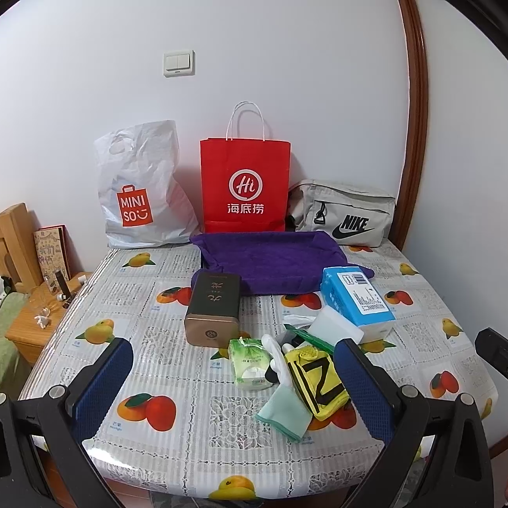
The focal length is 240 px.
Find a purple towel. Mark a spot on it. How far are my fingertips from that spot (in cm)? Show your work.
Where the fingertips would meet: at (233, 334), depth ≈ 13.1 cm
Purple towel: at (273, 263), depth ≈ 56.4 cm
Ahead = object depth - fingertip depth = 56.4 - 13.1 = 43.3 cm
Right of the fingertips ≈ 9.4 cm
Down from the fingertips ≈ -5.4 cm
Distance = sqrt(ahead^2 + right^2 + down^2) = sqrt(43.3^2 + 9.4^2 + (-5.4)^2) = 44.6 cm
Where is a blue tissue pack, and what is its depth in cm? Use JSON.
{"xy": [347, 290], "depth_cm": 39.9}
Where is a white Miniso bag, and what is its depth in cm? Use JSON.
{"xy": [147, 210], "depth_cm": 53.2}
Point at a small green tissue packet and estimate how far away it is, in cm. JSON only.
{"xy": [249, 358], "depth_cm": 31.9}
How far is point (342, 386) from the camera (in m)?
0.271
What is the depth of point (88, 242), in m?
0.778
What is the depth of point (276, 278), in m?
0.459
